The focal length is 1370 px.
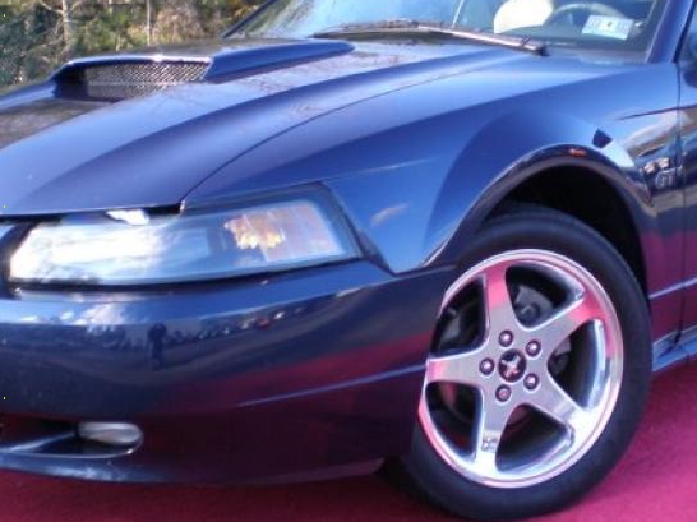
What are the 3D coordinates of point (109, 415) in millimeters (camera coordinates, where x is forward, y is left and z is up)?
(2688, 466, -301)

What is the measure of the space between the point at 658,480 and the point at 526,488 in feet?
1.55

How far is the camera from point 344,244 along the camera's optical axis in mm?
2775

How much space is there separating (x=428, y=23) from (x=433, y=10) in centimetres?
10

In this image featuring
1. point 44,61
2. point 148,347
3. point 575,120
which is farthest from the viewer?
point 44,61

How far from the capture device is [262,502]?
3433mm

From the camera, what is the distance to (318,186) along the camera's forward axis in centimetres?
279

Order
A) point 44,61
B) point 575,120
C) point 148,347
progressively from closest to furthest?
point 148,347 → point 575,120 → point 44,61

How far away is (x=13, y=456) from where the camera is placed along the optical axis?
9.29 feet

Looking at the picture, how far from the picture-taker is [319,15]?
4.44m

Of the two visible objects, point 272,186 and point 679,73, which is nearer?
point 272,186

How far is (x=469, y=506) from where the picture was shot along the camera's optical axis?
3123mm

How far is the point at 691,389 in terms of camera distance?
429 cm

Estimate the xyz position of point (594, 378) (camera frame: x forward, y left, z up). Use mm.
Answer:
(3355, -605, -289)

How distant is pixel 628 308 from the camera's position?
132 inches

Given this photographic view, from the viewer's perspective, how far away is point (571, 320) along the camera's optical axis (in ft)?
10.7

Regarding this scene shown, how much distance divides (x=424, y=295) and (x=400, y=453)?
13.7 inches

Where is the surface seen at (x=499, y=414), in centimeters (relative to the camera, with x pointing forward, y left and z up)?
(318, -35, -36)

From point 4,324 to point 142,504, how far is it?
911mm

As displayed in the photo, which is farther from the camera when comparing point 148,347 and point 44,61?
point 44,61

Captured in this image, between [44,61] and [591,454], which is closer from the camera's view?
[591,454]

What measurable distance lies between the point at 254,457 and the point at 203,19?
17.8 m

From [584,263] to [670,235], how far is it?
0.37 m
